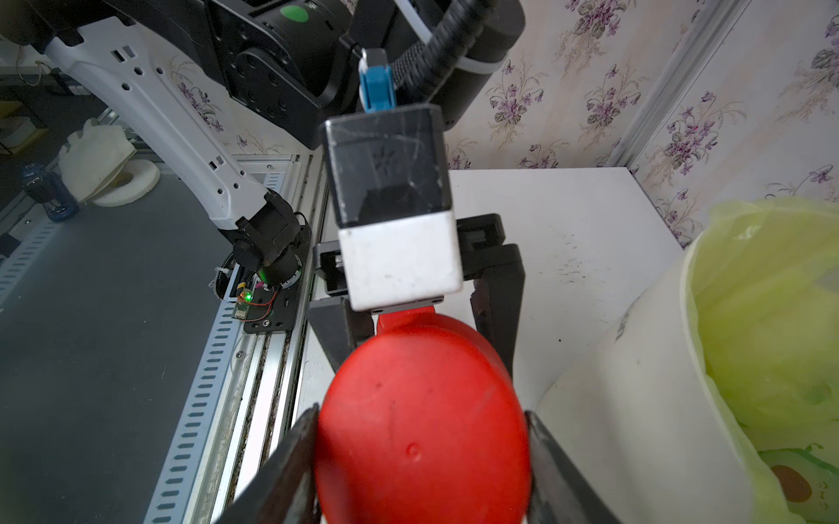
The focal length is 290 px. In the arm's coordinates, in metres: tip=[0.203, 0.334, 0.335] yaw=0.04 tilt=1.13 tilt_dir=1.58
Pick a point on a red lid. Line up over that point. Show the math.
Red lid: at (421, 452)
Going straight down, the gripper lands at: (424, 428)
Gap right in the image: about -0.002 m
Gap up in the image: about -0.008 m
Image right, in the arm's axes = (cos(yaw), sin(yaw)) = (cos(0.04), sin(0.04)) = (0.999, 0.040)
Image up, in the arm's axes = (-sin(yaw), cos(yaw)) = (-0.040, 0.999)
Move = gap right * image right + gap up * image up = -0.002 * (0.999, 0.040) + (-0.008) * (-0.040, 0.999) = (-0.002, -0.008) m
Goal = tip + move = (0.203, 0.334) + (-0.002, -0.008) = (0.201, 0.326) m
Distance to move = sqrt((-0.002)^2 + (-0.008)^2) = 0.008 m
Lined up before moving (within 0.02 m)? 0.008 < 0.02, so yes
